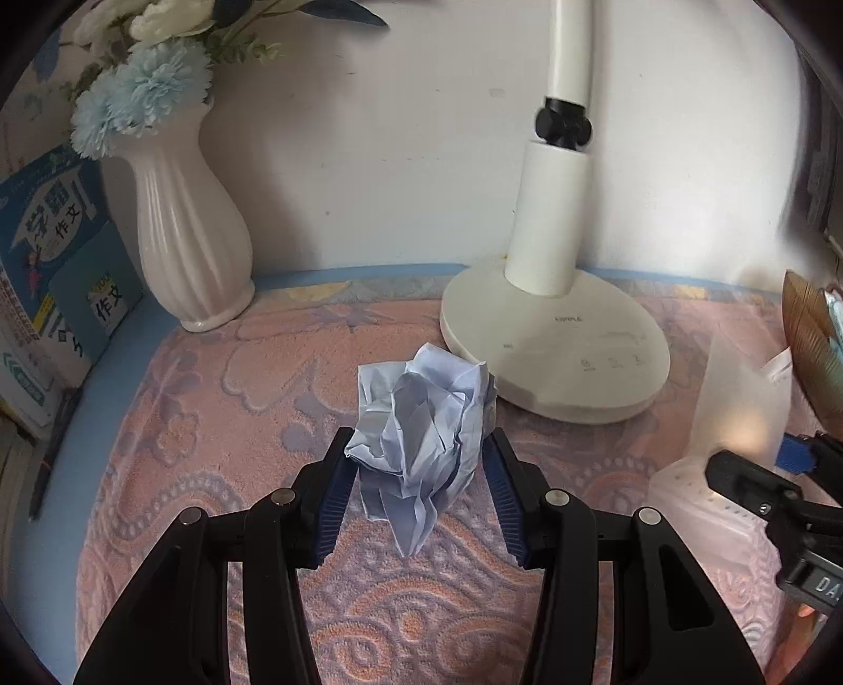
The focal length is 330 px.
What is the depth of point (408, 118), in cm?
19.0
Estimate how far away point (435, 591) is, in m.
0.097
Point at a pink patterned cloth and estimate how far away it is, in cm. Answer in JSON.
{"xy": [210, 475], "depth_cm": 12.5}
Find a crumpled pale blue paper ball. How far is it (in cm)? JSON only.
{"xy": [422, 422], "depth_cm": 9.1}
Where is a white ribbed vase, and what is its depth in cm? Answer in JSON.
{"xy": [189, 231], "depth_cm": 16.5}
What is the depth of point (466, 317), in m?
0.185
